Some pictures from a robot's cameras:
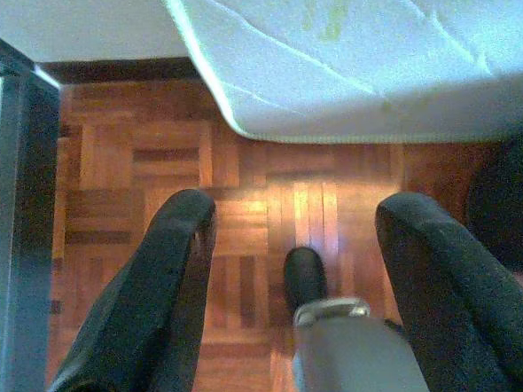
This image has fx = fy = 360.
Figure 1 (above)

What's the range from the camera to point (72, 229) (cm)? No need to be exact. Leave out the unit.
66
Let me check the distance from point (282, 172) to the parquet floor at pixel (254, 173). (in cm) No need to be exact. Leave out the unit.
5
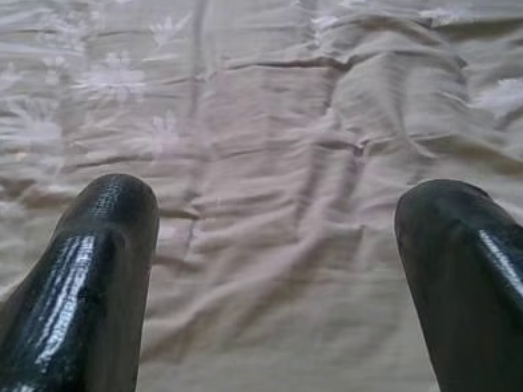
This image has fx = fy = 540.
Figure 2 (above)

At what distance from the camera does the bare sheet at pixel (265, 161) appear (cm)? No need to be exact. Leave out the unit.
48
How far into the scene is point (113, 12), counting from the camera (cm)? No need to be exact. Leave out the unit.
64
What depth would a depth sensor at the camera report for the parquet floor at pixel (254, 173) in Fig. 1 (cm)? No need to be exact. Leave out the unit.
65
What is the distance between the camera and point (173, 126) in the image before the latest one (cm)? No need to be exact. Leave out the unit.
67
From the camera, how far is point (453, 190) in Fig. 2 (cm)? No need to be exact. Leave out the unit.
9
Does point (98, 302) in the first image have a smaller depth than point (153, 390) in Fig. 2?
Yes.
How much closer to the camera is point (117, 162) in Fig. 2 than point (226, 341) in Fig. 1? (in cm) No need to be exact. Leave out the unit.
15
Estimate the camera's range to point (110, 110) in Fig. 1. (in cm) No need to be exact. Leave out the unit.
68
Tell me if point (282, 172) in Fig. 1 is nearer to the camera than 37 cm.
No.
